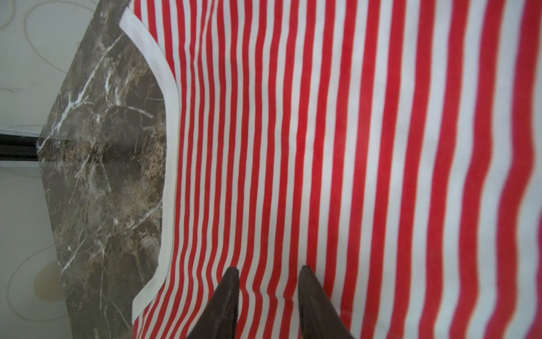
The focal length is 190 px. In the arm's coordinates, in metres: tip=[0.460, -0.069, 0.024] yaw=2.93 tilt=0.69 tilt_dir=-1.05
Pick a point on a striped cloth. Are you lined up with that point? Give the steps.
Striped cloth: at (354, 118)
Going straight down, the gripper lands at: (280, 266)
Error right in the picture ≈ 0.040 m
Error up in the picture ≈ 0.073 m
Picture right, in the arm's axes = (cos(yaw), sin(yaw)) = (cos(2.93), sin(2.93)) = (-0.978, 0.210)
Picture up, in the arm's axes = (-sin(yaw), cos(yaw)) = (-0.210, -0.978)
Move = error right × picture right + error up × picture up = 0.040 × (-0.978, 0.210) + 0.073 × (-0.210, -0.978) = (-0.054, -0.063) m
Goal = tip + move = (0.460, -0.069) + (-0.054, -0.063) = (0.406, -0.132) m
Distance to move = √((-0.054)² + (-0.063)²) = 0.083 m
Lined up (within 0.02 m)? 0.083 ≥ 0.02, so no
